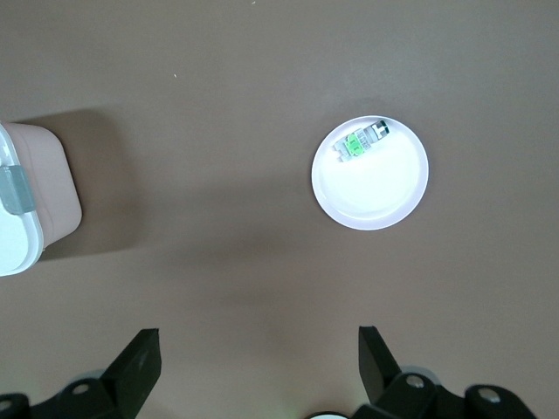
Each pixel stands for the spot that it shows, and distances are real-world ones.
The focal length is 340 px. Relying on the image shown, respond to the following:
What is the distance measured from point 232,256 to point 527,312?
0.531 m

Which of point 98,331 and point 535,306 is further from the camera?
point 98,331

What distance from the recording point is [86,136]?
0.587 m

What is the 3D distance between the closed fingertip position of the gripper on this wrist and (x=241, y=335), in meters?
0.524

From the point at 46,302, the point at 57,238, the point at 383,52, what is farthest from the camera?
the point at 46,302

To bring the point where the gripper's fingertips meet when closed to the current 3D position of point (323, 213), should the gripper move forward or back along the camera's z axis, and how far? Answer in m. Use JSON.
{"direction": "forward", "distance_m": 0.417}

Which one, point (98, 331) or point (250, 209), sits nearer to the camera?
point (250, 209)

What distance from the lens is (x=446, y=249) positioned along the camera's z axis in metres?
0.575

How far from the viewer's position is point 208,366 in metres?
0.675

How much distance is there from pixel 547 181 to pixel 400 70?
29.5cm

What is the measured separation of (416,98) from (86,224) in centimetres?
61.8

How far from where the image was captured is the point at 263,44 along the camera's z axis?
526mm

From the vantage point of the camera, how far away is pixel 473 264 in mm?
577

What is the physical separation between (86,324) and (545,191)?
87.2 centimetres

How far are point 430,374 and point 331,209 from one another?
377mm

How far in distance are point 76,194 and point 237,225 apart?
298 millimetres

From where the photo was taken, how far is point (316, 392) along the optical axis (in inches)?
26.24

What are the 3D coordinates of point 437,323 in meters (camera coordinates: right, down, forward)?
(0.282, 0.204, 0.608)

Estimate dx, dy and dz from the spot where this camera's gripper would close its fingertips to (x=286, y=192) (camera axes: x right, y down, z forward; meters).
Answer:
(0.019, -0.091, 0.414)

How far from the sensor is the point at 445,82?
1.689ft

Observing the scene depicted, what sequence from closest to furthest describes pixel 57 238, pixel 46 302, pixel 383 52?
pixel 383 52 → pixel 57 238 → pixel 46 302

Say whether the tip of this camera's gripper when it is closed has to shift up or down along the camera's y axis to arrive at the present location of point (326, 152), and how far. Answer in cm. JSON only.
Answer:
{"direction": "up", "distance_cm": 15.5}

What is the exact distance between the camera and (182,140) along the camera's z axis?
57.4 cm

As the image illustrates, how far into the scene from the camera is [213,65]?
1.773 feet

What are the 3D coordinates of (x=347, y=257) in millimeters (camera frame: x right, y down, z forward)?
(116, 83, 595)

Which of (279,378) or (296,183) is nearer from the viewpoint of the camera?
(296,183)

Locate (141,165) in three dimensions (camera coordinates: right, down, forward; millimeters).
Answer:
(-246, -80, 590)
